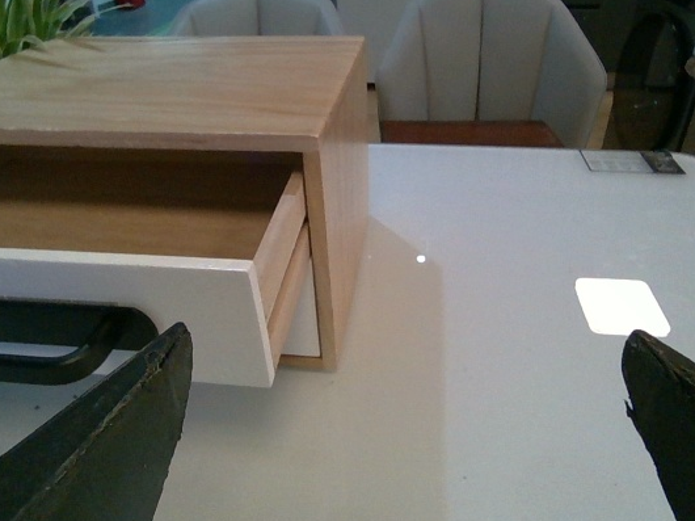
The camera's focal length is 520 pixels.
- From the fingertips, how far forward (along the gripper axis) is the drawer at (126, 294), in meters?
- 0.124 m
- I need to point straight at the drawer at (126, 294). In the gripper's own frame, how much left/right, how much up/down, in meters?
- 0.122 m left; 0.083 m down
